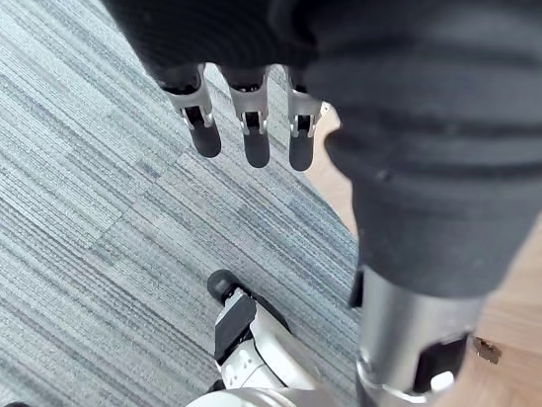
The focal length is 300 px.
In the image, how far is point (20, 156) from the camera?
0.557m

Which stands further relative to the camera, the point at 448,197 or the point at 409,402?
the point at 409,402

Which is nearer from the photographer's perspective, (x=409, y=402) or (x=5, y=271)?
(x=409, y=402)

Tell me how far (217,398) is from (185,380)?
444 mm

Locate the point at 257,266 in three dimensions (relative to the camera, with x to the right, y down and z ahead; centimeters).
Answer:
(-2.5, 12.2, 58.5)

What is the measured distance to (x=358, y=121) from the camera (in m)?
0.046

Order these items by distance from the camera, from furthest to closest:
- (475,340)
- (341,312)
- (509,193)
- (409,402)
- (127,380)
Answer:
(341,312), (127,380), (475,340), (409,402), (509,193)

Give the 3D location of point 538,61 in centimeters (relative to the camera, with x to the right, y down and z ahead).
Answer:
(3.1, -1.7, 3.3)

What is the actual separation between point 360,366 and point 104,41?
73.9cm

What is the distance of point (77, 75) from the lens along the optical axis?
602mm

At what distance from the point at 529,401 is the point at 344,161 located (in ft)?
2.390

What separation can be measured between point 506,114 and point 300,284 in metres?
0.583

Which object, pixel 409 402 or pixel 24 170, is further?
pixel 24 170

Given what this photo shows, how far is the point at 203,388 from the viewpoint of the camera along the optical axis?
526 millimetres

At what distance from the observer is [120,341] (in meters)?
0.521

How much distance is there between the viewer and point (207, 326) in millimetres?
548

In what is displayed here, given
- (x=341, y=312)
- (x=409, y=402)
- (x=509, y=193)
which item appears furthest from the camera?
(x=341, y=312)

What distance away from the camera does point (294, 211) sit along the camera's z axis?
2.030 feet

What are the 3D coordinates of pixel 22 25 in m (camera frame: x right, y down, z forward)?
(-0.458, -0.328, 0.604)

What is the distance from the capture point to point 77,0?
63.2 cm

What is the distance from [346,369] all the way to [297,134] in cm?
57.2

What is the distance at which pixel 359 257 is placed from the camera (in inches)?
2.32

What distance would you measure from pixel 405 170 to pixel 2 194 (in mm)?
682
